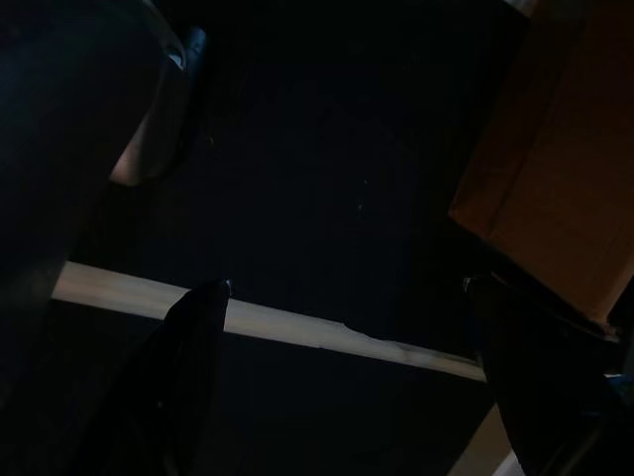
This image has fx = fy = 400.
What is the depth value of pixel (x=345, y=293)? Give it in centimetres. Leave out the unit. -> 40.1
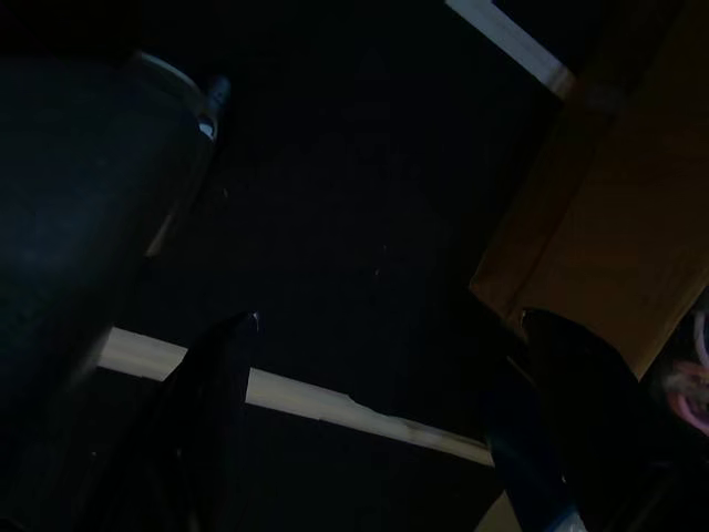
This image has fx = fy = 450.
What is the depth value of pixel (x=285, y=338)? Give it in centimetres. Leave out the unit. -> 39.3
